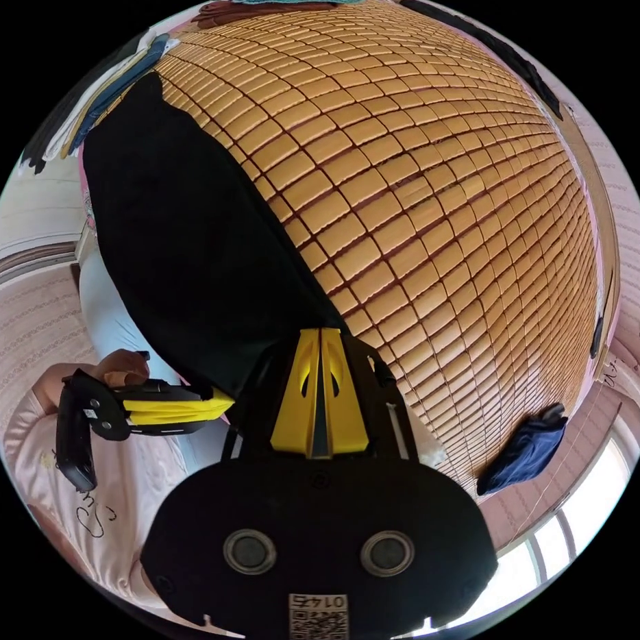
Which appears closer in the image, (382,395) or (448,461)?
(382,395)

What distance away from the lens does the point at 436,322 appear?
0.572ft

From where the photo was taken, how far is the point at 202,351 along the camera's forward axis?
165 mm

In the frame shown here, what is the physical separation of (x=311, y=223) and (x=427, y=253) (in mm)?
109

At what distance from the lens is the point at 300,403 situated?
71 millimetres

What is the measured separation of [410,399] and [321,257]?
0.184m

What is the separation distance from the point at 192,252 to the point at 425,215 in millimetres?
211

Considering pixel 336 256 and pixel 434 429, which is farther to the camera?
pixel 434 429

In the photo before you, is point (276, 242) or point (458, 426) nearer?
point (276, 242)

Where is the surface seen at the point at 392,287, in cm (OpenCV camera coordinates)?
(6.6, -3.0, 16.5)

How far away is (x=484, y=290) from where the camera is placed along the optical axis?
166 millimetres

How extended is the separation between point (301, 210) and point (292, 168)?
0.040 meters

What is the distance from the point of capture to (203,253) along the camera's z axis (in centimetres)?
14.0

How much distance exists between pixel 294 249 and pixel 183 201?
0.361ft

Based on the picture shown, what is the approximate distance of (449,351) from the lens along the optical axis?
18.4cm

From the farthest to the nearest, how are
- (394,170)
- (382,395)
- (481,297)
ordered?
(481,297) > (394,170) > (382,395)

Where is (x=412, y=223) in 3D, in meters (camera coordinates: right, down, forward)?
(0.083, -0.088, 0.150)

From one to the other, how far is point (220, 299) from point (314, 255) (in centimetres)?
8.8

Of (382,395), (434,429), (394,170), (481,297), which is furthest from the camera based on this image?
(434,429)

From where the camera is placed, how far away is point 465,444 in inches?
9.03

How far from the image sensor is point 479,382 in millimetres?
196

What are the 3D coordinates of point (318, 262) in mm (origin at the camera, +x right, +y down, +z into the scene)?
(-1, -49, 158)

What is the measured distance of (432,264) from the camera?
0.160 metres
